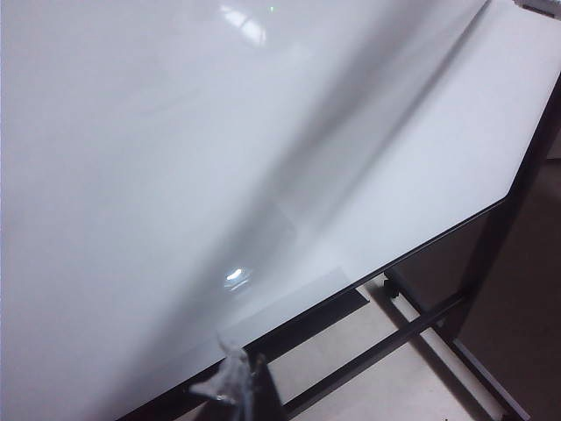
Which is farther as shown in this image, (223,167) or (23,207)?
(223,167)

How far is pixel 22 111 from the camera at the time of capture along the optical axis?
23.0cm

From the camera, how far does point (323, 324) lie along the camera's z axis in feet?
1.83

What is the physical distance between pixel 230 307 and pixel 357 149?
233mm

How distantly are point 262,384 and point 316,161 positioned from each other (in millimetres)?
314

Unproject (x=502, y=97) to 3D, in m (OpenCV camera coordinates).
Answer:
(0.256, -0.136, 0.477)

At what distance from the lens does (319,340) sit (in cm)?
123.3

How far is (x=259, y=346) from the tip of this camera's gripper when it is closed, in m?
0.48

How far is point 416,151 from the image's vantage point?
459mm

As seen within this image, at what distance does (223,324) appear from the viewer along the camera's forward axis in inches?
18.98

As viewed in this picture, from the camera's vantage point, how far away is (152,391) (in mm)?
496

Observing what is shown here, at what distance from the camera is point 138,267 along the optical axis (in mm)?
356

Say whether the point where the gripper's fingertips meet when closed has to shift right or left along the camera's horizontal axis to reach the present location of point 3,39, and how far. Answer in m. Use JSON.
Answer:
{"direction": "left", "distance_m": 0.137}

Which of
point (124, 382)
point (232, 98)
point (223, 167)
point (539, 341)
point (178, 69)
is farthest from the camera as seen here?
point (539, 341)

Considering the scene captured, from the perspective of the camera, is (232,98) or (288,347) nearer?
(232,98)

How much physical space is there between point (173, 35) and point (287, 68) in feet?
0.29

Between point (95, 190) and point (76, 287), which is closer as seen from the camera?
point (95, 190)

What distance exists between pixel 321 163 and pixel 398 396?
3.065 ft

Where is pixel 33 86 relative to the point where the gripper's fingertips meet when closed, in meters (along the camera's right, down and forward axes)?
(-0.134, -0.108, 0.130)

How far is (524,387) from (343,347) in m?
0.51

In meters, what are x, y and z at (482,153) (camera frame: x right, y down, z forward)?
(0.263, -0.078, 0.540)

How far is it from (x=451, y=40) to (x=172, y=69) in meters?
0.26

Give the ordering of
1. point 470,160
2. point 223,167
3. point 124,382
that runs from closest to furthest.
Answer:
point 223,167 < point 124,382 < point 470,160

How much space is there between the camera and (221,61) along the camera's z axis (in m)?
0.27

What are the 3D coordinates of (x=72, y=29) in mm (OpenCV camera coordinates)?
(-117, -99, 217)

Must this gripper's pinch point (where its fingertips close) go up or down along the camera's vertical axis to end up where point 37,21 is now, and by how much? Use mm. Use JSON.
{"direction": "up", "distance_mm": 137}

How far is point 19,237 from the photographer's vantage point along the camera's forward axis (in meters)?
0.28
